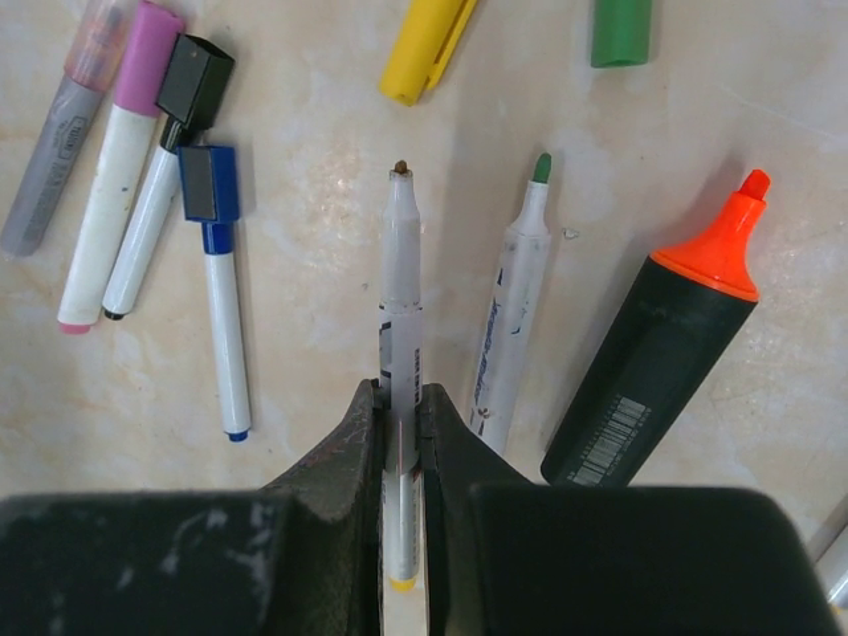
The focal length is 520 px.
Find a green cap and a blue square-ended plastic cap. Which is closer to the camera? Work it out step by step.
Green cap: at (611, 39), depth: about 11.7 cm
Blue square-ended plastic cap: at (207, 166), depth: about 15.3 cm
Depths: 11.7 < 15.3
Closer: green cap
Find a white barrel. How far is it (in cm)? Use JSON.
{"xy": [122, 155], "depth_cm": 16.3}
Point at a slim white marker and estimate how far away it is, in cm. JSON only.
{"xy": [402, 219], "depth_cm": 10.6}
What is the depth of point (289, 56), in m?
0.15
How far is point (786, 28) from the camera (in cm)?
11.4
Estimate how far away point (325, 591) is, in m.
0.05
